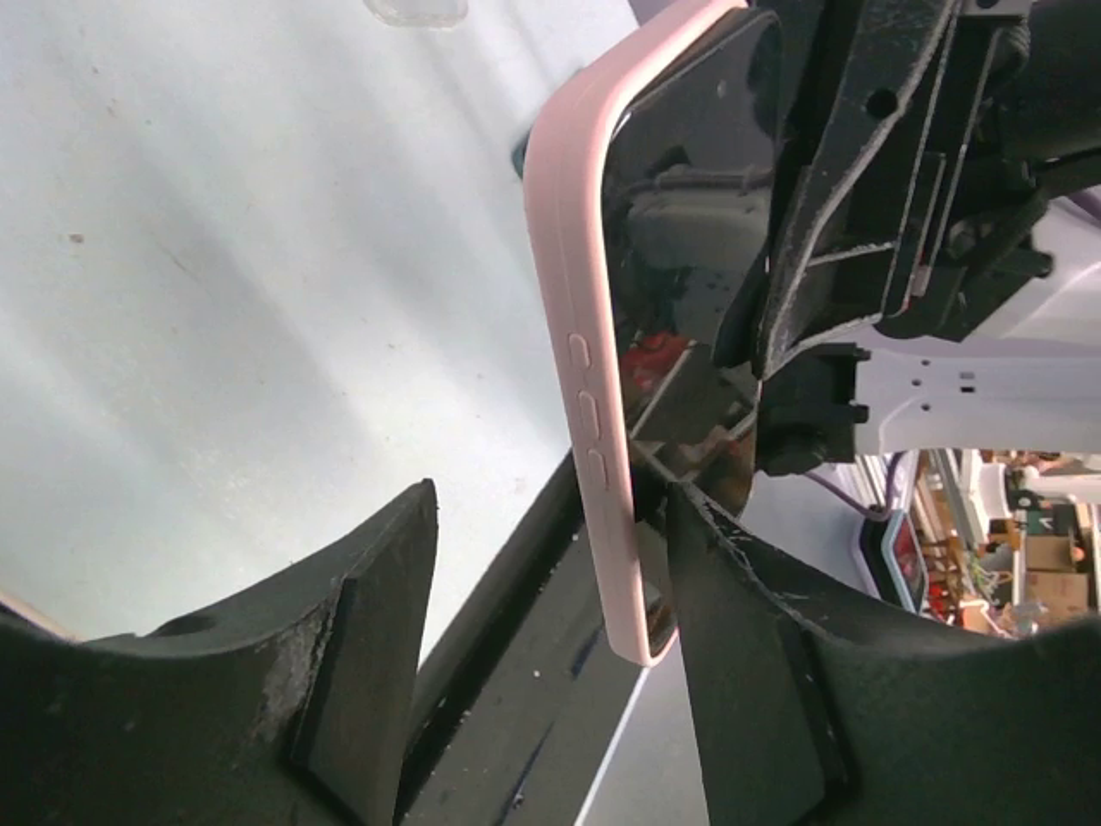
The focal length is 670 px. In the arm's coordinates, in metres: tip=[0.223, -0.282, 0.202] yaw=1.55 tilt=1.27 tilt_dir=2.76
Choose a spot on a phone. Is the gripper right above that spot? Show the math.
Phone: pixel (651, 154)
Where the gripper would land: (548, 498)
Error right in the picture ≈ -0.027 m (as if seen from straight overhead; perspective puts the point's pixel right of the landing spot)
Error up in the picture ≈ 0.050 m
Picture right, in the arm's axes = (cos(yaw), sin(yaw)) = (cos(1.55), sin(1.55)) = (0.021, 1.000)
Picture up, in the arm's axes = (-sin(yaw), cos(yaw)) = (-1.000, 0.021)
Move = error right × picture right + error up × picture up = -0.027 × (0.021, 1.000) + 0.050 × (-1.000, 0.021) = (-0.051, -0.026) m
New position = tip + move = (0.223, -0.282) + (-0.051, -0.026) = (0.172, -0.308) m
Distance to move = √((-0.051)² + (-0.026)²) = 0.057 m
Lined up (within 0.02 m)? 0.057 ≥ 0.02, so no
